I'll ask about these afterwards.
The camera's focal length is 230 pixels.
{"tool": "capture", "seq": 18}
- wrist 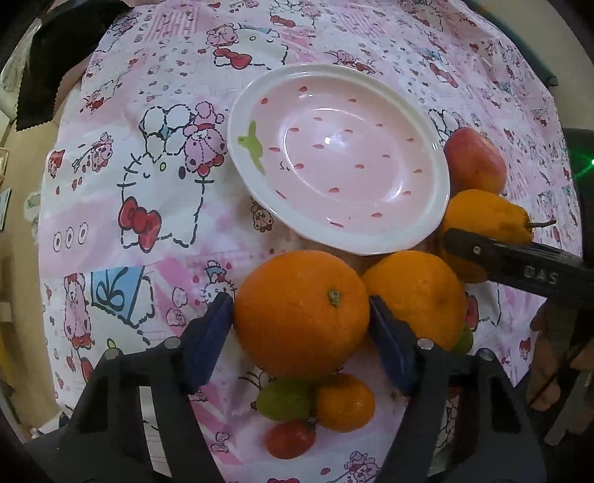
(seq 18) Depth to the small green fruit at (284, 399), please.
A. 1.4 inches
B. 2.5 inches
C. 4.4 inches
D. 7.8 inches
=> C
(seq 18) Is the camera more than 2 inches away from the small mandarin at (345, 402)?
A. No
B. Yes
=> B
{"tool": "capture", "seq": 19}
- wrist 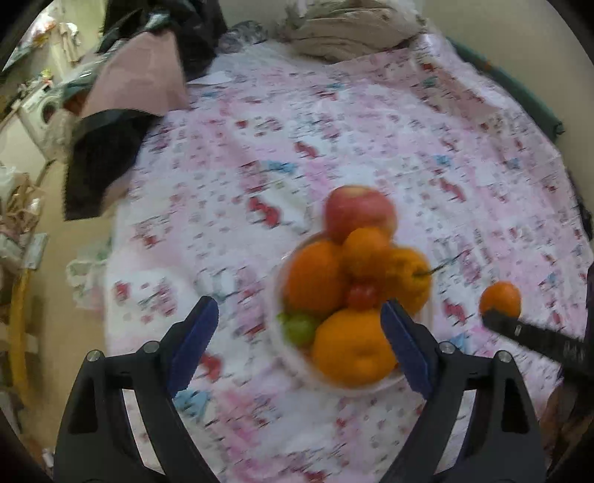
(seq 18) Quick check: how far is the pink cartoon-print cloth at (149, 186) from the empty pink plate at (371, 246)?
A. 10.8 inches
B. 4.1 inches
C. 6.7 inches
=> C
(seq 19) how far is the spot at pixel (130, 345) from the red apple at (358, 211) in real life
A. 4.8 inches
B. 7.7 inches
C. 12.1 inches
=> C
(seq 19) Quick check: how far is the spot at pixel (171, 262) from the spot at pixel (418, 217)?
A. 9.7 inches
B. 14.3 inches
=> B
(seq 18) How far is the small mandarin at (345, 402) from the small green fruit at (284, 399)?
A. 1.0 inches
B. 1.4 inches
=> B
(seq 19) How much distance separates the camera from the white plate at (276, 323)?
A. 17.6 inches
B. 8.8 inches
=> B
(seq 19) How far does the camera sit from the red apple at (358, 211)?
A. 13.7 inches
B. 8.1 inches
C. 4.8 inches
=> B
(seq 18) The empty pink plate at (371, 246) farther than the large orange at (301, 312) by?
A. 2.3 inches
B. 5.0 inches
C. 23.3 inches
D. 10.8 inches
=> A
